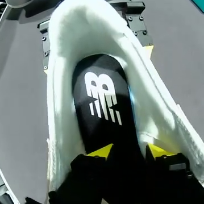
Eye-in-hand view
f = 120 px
Q: Give me the direct distance from the white collar @ (69, 55) to the black insole @ (102, 95). (Unit: centimetres) Just the number.
A: 5.0
Q: between the white collar @ (69, 55) and the spot at pixel (173, 7) which is further from camera
A: spot at pixel (173, 7)
Q: I want to know how far the black insole @ (102, 95) is from the camera. (Unit: centimetres) Just the number.
A: 12.0
Q: Tell me how far into the scene the spot at pixel (40, 33) sits, measured from the camera. (Unit: centimetres) Just the number.
A: 20.2
Q: Pick the nearer of the spot at pixel (155, 137) and the spot at pixel (46, 100).
A: spot at pixel (155, 137)
